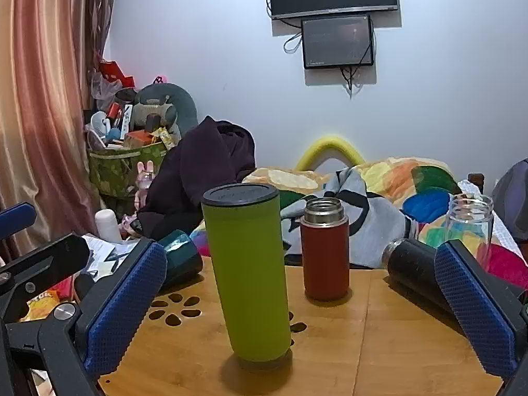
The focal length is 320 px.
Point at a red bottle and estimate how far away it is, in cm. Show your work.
Pixel: (326, 267)
Opposite edges: (301, 249), (348, 248)
Size in the image = sqrt((348 - 301)**2 + (249 - 248)**2) = 47 px
Actual size ~ 5.8 cm
Depth = focal length * actual size / size in the image = 320 * 5.8 / 47 = 39.5 cm
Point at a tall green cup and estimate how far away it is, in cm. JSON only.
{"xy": [242, 222], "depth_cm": 23.6}
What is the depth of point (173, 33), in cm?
201.7
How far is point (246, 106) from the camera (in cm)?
202.2
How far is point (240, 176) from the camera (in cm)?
118.0
